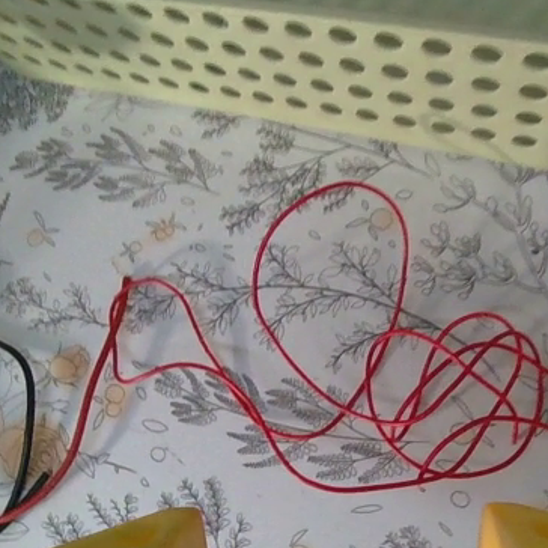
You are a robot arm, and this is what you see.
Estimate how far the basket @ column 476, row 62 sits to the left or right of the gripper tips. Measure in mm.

right: 41

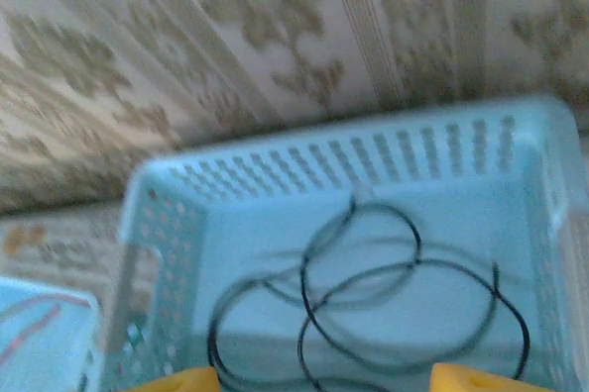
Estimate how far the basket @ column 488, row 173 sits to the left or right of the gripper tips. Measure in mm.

right: 117

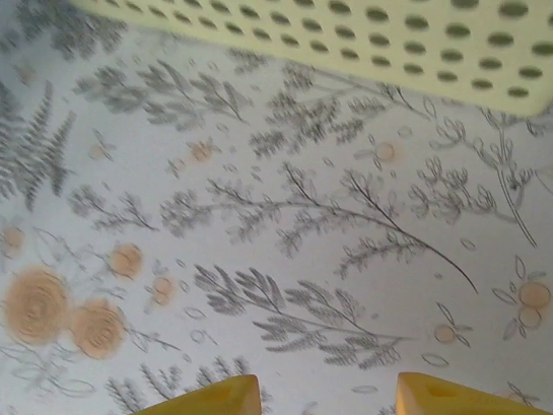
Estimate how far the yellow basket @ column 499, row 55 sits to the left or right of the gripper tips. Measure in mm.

right: 63

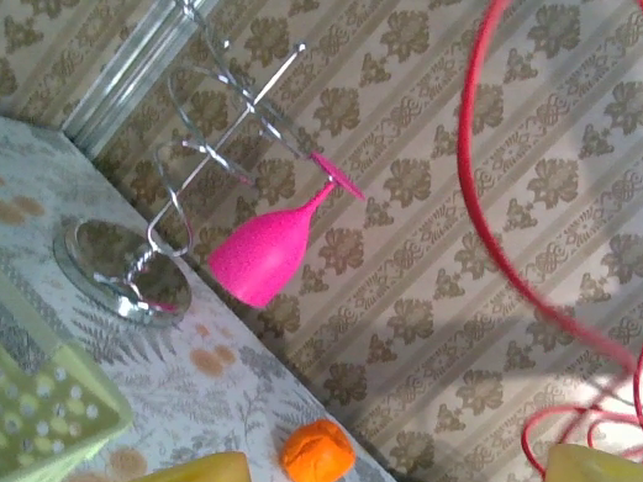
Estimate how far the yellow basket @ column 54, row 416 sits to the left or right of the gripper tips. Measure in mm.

left: 196

